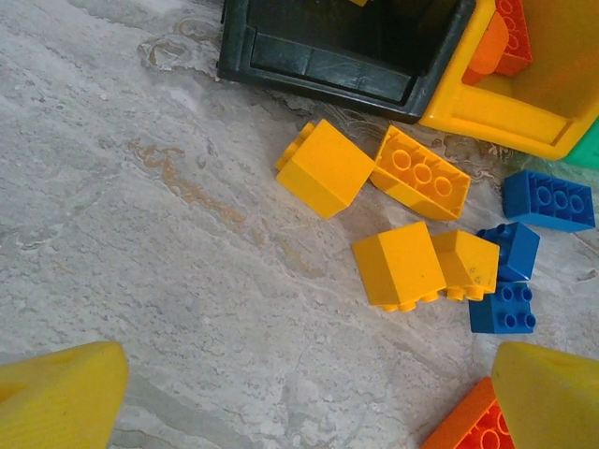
Query: Depth estimate for the spot at x=234, y=243, please. I need it in cm. A rough figure will do.
Result: 20
Query: I want to know how far the loose yellow legos located at x=326, y=168 is from the camera. I need it in cm. A rough figure will do.
Result: 19
Query: I'd like the distance from the camera to the spot at x=446, y=166. I need it in cm. A rough figure will do.
Result: 23
Query: Would you say the spot at x=285, y=52 is behind the spot at x=451, y=309, depth-wise, from the camera's view? Write 1 for yes and 0 for no.
Result: 0
Query: camera to the spot at x=450, y=92 distance pls
I need it in cm. A rough figure will do.
Result: 21
